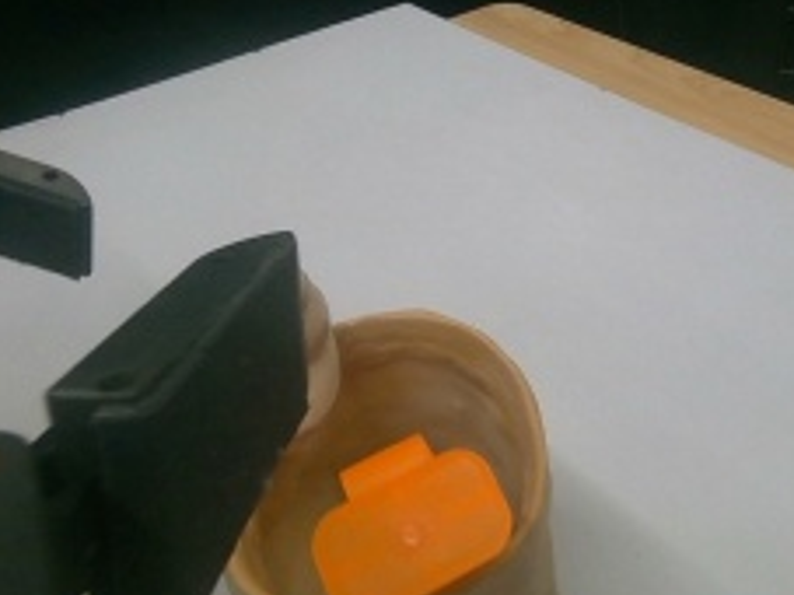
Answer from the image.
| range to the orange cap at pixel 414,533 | 10.1 cm |
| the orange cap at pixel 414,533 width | 2.6 cm |
